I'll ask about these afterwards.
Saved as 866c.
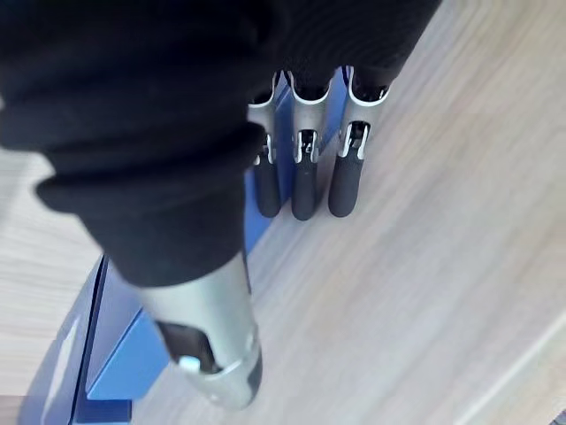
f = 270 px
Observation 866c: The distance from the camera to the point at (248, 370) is 8.0 cm.
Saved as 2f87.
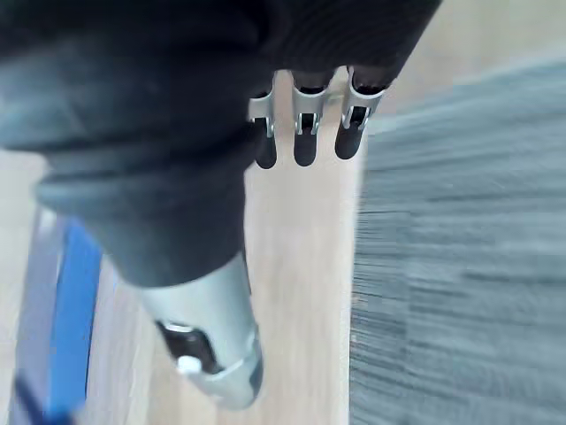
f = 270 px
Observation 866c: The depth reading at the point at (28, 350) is 42.3 cm.
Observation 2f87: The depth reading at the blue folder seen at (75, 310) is 32.9 cm.
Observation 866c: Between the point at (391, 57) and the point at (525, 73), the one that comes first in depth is the point at (391, 57).
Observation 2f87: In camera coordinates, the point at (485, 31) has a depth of 37.9 cm.
